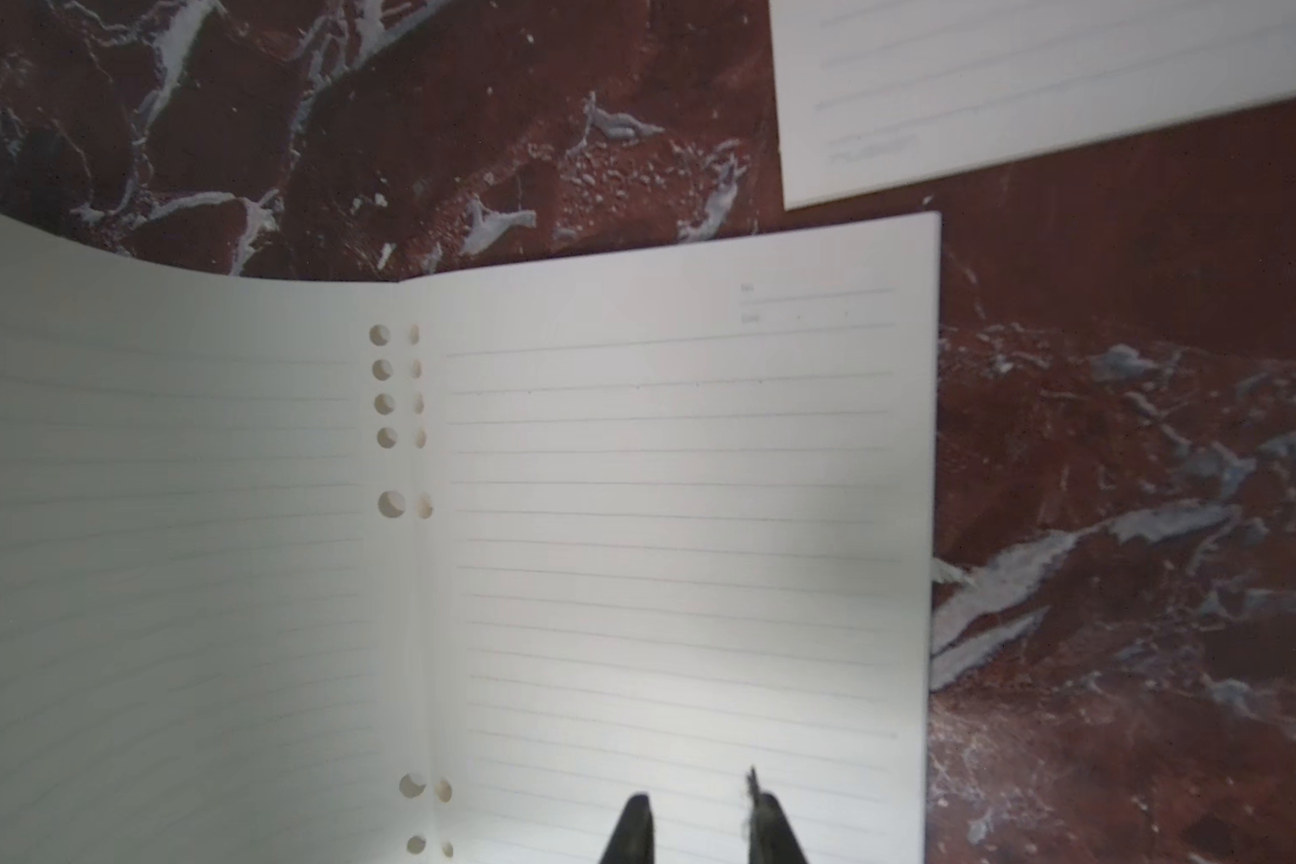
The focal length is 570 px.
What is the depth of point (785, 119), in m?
0.134
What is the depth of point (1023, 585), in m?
0.130
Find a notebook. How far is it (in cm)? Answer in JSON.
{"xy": [368, 574], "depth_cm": 17.9}
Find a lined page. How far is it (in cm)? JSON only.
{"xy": [686, 457], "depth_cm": 15.2}
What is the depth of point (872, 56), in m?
0.127
